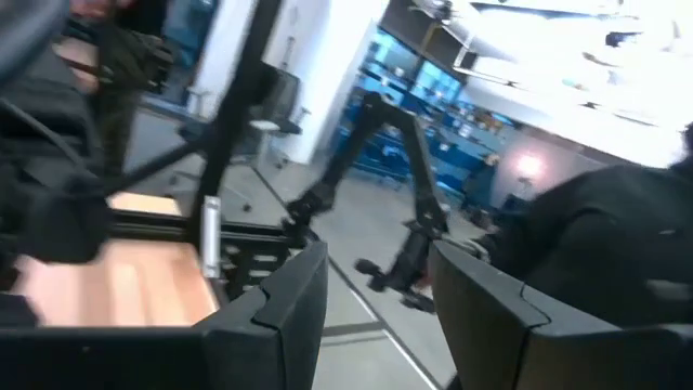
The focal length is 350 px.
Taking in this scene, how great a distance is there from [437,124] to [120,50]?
4534 mm

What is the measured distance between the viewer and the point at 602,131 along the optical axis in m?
4.441

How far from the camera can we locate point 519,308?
65mm

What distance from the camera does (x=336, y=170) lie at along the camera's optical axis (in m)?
0.767

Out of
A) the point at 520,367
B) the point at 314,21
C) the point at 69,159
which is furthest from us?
the point at 314,21

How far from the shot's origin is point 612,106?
4390mm

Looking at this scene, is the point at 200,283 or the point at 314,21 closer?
the point at 200,283

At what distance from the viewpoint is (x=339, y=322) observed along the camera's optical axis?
2106 millimetres

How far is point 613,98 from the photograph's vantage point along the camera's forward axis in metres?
4.381

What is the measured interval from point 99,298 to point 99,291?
1.3cm

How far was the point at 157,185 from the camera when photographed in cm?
262.9

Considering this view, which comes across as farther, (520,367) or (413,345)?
(413,345)

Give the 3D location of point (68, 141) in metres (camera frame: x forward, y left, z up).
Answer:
(0.319, 0.258, 0.052)

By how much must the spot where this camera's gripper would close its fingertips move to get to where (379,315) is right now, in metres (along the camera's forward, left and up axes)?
(2.228, -0.195, -0.765)

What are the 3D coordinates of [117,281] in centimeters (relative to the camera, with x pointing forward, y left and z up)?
(52.1, 34.7, -12.4)

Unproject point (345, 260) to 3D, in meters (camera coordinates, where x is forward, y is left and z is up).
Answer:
(2.822, 0.022, -0.500)

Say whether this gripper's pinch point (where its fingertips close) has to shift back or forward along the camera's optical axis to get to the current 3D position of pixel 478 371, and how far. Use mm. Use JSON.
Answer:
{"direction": "back", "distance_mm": 34}

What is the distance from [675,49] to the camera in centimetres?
322.2

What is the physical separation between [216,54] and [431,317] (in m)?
3.483

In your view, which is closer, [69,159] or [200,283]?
[69,159]

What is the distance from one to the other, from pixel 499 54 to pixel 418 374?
4.781m

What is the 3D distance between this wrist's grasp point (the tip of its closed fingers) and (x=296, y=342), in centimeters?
4.7

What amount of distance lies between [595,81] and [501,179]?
1679mm

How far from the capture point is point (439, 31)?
505.9 centimetres

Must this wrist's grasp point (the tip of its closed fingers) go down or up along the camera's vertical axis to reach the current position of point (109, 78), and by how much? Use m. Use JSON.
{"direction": "up", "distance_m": 0.604}

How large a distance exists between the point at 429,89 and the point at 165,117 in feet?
11.945

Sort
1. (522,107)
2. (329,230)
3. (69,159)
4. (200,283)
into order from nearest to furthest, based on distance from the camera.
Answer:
(69,159), (200,283), (329,230), (522,107)
